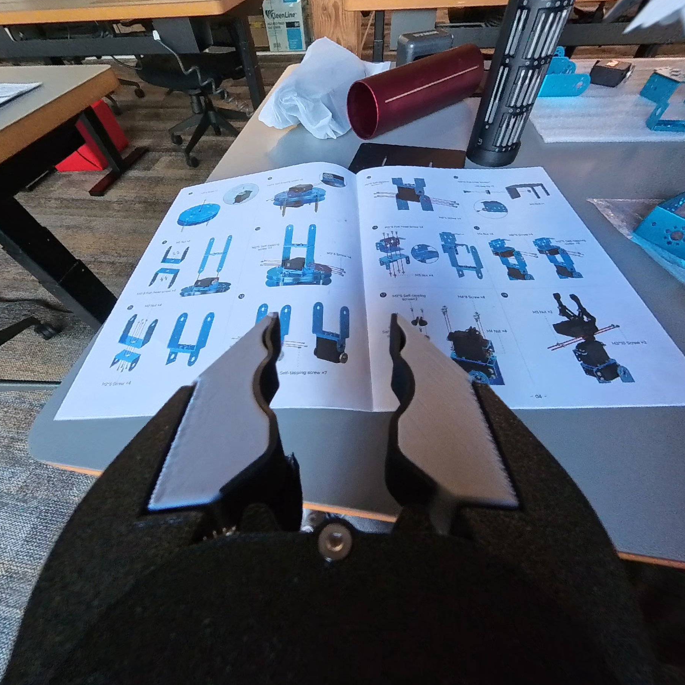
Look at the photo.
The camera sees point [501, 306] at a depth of 0.23 m.
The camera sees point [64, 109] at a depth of 0.56 m.
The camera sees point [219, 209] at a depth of 0.32 m.
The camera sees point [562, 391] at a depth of 0.19 m.
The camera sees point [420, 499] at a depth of 0.07 m.
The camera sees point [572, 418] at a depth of 0.19 m.
